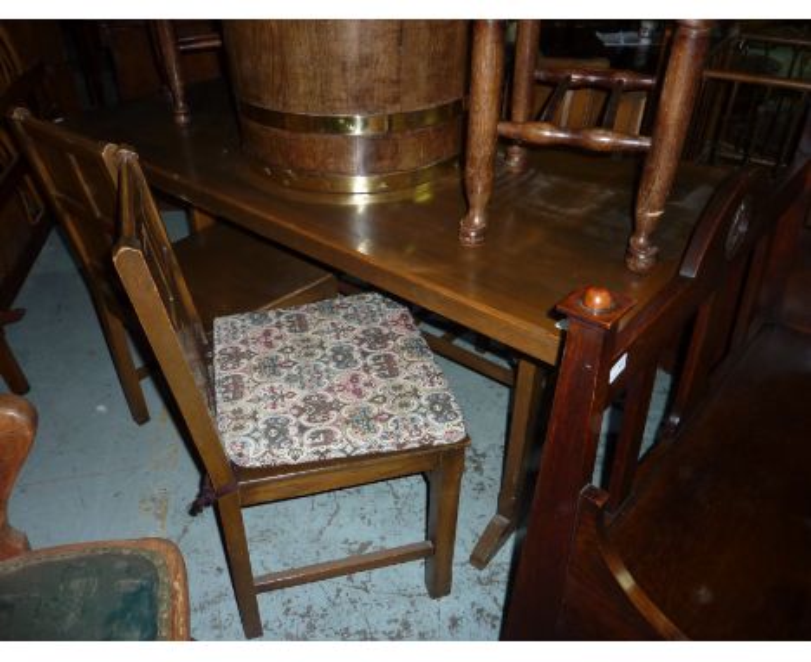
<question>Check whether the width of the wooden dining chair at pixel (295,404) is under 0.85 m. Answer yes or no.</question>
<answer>Yes</answer>
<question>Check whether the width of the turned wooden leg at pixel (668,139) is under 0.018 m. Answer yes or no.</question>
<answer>No</answer>
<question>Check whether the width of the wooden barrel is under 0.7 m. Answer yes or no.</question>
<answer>Yes</answer>
